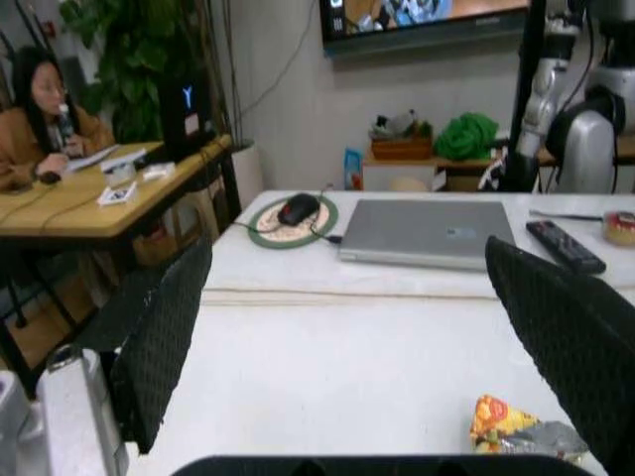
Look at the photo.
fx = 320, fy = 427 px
> How far is it from the spot at x=382, y=154 over to the small orange-and-silver snack wrapper at x=516, y=427 (metres)? A rough figure will do. Answer in JSON.
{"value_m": 1.9}
> Tell me the distance from the camera to the spot at x=132, y=88. Use metres. A rough figure will do. Answer in JSON.
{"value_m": 2.2}
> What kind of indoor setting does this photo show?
It shows an office or lab-like room with work tables and robot equipment.
> Tell me if the spot at x=503, y=95 is beyond 3.7 m from the camera. Answer in JSON.
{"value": false}
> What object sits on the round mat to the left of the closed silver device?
Mouse
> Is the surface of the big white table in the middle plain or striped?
Plain
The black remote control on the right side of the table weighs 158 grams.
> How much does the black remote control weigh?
The black remote control weighs 158 grams.
